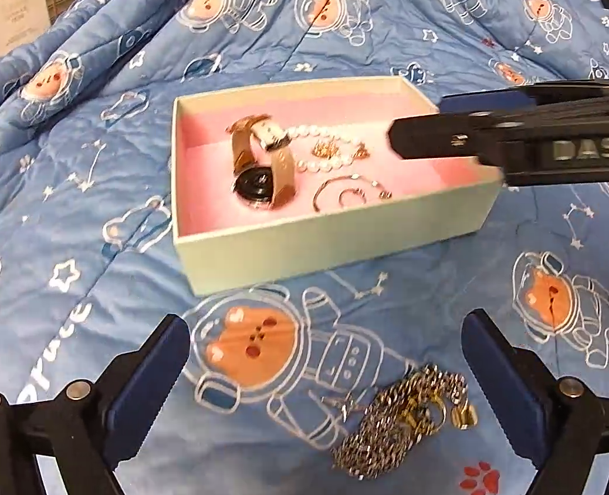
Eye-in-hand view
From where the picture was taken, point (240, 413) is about one hundred fifty-four millimetres away.
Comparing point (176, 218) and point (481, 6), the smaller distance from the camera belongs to point (176, 218).
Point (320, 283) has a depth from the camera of two hundred four millimetres.
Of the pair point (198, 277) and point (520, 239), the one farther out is point (520, 239).
